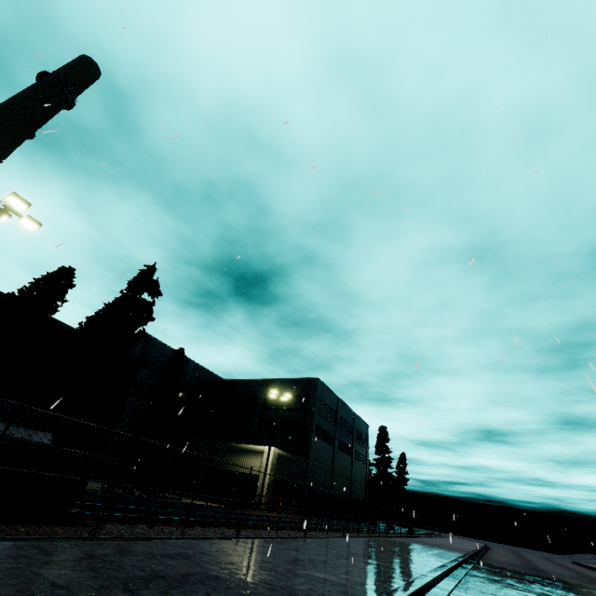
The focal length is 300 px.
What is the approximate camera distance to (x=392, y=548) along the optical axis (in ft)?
51.3

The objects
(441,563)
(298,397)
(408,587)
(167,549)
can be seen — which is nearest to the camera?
(167,549)

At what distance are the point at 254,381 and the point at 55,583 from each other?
4193 cm

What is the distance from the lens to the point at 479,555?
25.0m

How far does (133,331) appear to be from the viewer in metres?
20.1

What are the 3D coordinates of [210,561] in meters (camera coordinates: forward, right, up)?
(6.14, -1.79, -5.42)

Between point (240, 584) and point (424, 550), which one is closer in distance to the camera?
point (240, 584)

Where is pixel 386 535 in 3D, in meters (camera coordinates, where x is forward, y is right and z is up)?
(25.66, 7.58, -20.40)

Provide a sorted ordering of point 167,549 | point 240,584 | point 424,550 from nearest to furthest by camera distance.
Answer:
point 240,584, point 167,549, point 424,550

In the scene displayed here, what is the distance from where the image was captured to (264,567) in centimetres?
640

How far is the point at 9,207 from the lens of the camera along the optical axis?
1284cm

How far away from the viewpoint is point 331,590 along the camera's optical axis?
5570 millimetres

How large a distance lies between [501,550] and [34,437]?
2439 inches

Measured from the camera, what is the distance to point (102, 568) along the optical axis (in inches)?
178

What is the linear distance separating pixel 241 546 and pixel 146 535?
2.57 metres

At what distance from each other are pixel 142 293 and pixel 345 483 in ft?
130

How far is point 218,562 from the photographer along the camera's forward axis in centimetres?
609

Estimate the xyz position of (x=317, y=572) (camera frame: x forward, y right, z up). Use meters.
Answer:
(6.88, 0.44, -6.33)

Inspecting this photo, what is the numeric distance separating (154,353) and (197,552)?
34.0m

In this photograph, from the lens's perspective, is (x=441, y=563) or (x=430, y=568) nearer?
(x=430, y=568)

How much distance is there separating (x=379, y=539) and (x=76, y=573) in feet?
70.0

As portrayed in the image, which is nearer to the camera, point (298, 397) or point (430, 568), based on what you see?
point (430, 568)

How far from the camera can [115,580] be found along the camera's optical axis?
4.12 m
